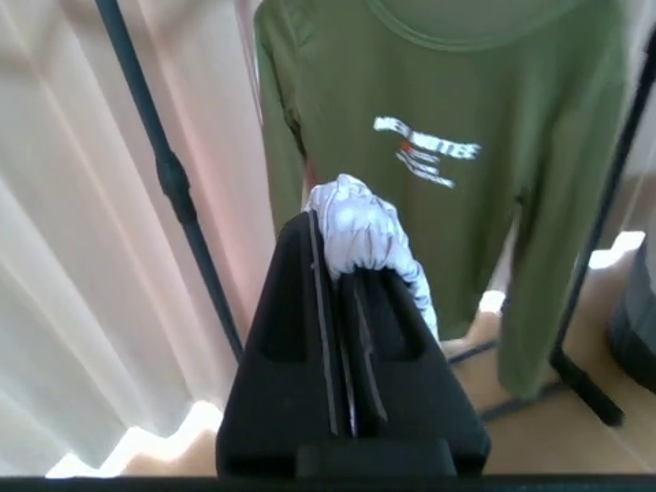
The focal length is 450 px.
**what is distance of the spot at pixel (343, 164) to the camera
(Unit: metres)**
0.656

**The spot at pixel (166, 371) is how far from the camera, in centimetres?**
101.6

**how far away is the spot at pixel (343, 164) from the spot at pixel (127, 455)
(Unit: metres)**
1.015

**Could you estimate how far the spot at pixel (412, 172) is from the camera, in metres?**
0.623

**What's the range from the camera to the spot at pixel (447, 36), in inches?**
19.3

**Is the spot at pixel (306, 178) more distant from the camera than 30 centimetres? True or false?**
True

